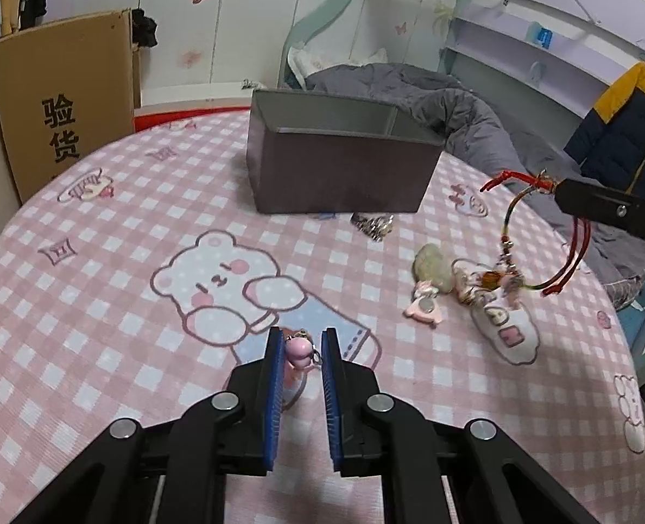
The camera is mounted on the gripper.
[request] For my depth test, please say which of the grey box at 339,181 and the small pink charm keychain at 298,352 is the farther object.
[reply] grey box
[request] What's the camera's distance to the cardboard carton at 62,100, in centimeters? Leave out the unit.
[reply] 66
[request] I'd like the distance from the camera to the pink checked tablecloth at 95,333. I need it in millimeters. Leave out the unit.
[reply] 143
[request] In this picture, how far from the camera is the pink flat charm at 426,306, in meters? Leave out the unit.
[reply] 0.20
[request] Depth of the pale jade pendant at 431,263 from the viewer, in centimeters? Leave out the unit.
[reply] 23
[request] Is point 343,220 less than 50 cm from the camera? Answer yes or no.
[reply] yes
